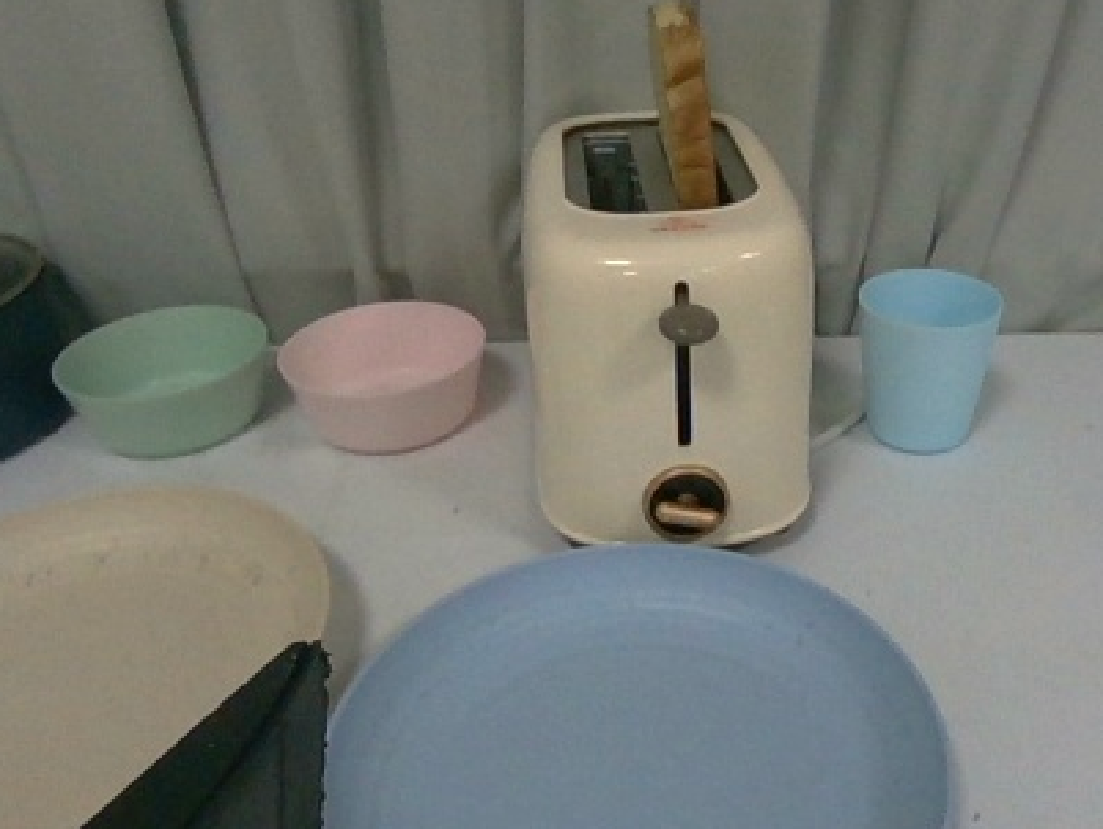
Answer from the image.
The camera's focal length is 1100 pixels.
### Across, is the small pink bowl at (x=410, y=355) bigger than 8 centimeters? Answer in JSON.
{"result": true}

